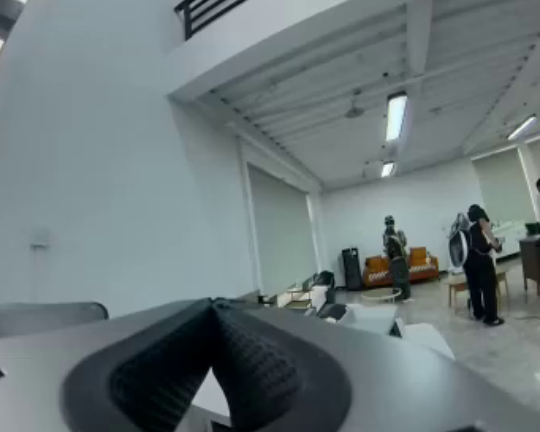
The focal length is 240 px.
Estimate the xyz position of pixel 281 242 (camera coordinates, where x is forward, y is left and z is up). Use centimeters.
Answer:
(403.3, -18.7, -44.5)

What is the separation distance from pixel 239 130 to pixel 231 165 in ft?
1.520

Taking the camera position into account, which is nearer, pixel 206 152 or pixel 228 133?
pixel 206 152

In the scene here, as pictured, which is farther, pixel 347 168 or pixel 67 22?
pixel 347 168

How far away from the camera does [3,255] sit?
590 mm

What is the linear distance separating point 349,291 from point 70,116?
6.598m

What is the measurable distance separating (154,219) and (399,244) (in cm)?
505.7

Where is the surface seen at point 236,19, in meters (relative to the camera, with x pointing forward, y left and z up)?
(1.396, 0.178, 1.437)

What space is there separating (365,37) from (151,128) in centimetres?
193.4

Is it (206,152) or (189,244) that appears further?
(206,152)

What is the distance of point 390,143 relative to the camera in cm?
433.0

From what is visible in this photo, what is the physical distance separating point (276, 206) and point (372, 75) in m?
2.497

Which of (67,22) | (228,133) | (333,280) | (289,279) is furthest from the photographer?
(333,280)

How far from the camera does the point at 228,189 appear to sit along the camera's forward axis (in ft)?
7.718

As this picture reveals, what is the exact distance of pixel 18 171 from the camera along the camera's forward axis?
2.158 feet

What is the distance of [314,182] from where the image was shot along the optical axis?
6.099 m

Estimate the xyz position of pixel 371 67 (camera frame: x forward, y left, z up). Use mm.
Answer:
(2114, -1087, 1433)

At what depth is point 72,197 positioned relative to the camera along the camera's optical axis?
2.967 feet

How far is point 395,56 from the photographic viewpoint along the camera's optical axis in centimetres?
197.0

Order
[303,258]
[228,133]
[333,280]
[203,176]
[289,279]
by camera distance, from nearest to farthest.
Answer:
[203,176] → [228,133] → [289,279] → [303,258] → [333,280]

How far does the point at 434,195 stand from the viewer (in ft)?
19.439

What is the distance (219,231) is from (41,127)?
1.557 meters

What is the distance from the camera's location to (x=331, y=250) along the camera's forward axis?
6758 mm
